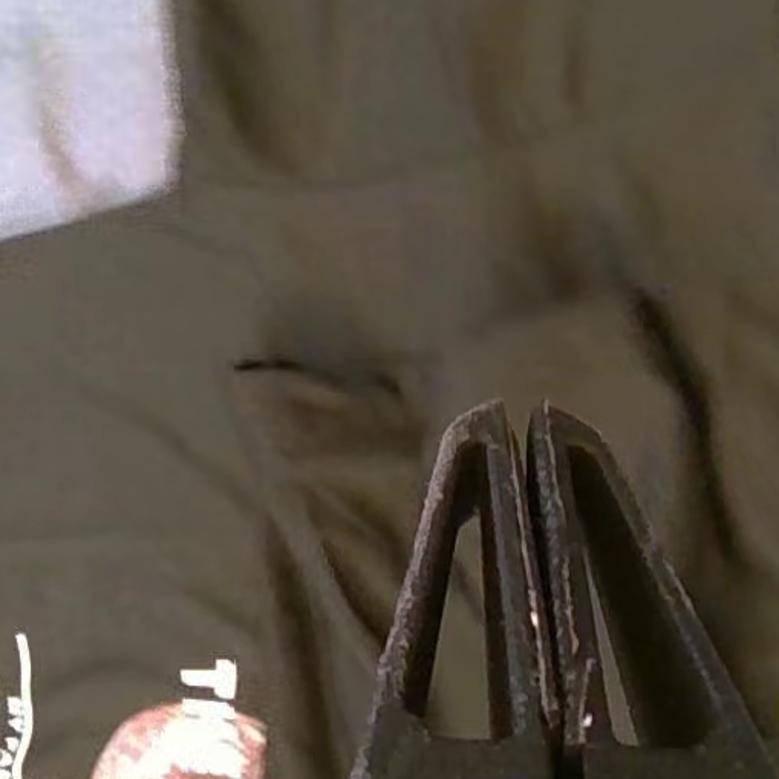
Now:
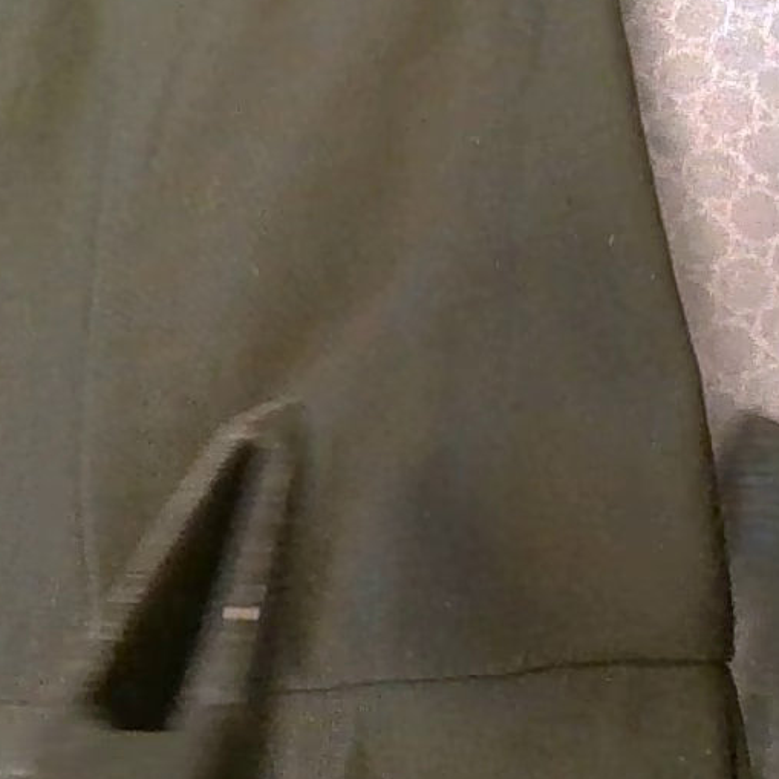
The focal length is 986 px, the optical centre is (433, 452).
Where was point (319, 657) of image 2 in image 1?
[581, 113]
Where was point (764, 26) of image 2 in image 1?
out of view
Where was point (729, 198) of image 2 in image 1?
out of view
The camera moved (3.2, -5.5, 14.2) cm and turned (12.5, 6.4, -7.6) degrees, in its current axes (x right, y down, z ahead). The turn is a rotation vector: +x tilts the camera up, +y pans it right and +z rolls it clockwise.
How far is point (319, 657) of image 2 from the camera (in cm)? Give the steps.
Same point in image 1: (581, 113)
Lens distortion: small
Corrected for the turn = (581, 113) rotated by (-12.5, -6.4, 7.6) degrees = (493, 356)
Disparity in y = 356 − 657 = -301 px
Pixels from centre = 356 − 452 = -96 px
Depth = (focal length × move down − pixels from centre × move ahead) ÷ disparity = (986 × (-5.5) − (-96) × 14.2) ÷ (-301) = (-5423 − (-1363.2)) ÷ (-301) = -4059.8 ÷ (-301) = 13.5 cm
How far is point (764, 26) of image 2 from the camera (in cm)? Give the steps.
Same point in image 1: out of view, so can't triangulate
Depth by eye ≈ 13.1 cm
